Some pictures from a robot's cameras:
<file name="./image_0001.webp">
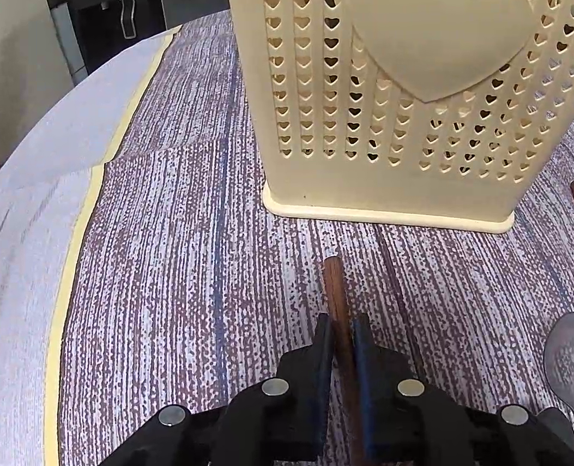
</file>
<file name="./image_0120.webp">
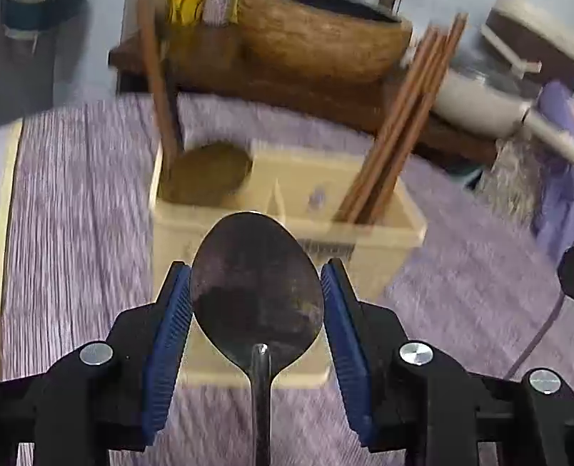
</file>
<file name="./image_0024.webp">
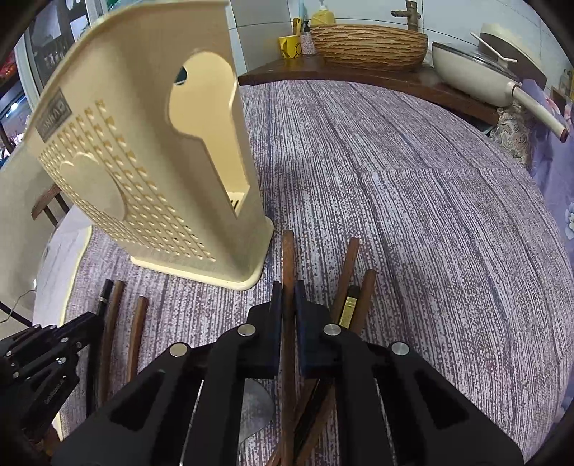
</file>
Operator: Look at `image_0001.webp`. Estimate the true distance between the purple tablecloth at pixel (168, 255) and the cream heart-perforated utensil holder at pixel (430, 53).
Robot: 14.0 cm
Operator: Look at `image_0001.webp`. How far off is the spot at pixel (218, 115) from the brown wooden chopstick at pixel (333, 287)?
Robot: 15.4 cm
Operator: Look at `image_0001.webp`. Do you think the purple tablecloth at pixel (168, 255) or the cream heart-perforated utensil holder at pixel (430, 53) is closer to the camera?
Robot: the cream heart-perforated utensil holder
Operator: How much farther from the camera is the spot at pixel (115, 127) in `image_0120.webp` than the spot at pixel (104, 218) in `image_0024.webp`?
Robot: 40.6 cm
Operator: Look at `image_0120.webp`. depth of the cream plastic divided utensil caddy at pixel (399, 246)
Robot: 22.5 cm
